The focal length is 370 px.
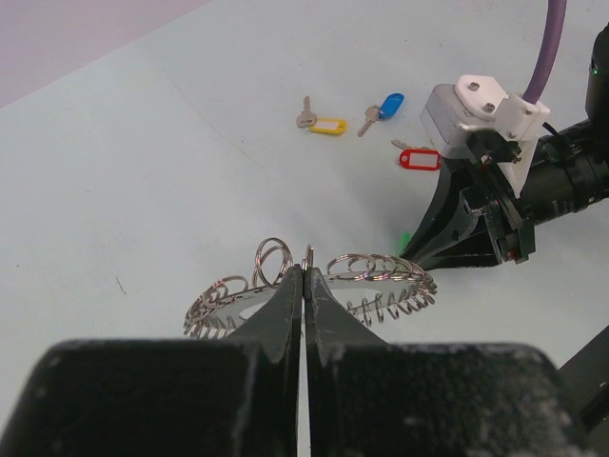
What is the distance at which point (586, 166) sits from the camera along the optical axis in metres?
0.241

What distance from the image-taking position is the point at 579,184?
0.795 feet

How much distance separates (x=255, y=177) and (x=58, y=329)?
0.852 ft

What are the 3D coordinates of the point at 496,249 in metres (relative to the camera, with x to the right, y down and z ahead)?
(0.140, 0.014, 0.275)

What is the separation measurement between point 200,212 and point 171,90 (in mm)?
213

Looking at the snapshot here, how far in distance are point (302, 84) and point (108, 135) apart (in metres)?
0.268

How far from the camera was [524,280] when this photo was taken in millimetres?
353

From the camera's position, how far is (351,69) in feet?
1.656

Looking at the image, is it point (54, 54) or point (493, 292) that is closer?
point (493, 292)

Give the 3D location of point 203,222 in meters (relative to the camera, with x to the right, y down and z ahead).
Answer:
(-0.117, -0.010, 0.416)

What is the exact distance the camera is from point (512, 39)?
1.644 ft

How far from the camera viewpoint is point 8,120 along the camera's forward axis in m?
0.523

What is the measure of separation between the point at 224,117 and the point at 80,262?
0.244 m

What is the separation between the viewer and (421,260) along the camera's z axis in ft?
1.044

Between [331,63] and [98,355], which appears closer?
[98,355]

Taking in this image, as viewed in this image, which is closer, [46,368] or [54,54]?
[46,368]

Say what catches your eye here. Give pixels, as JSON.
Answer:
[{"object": "keyring", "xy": [381, 271]}]

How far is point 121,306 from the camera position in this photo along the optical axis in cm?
37.9
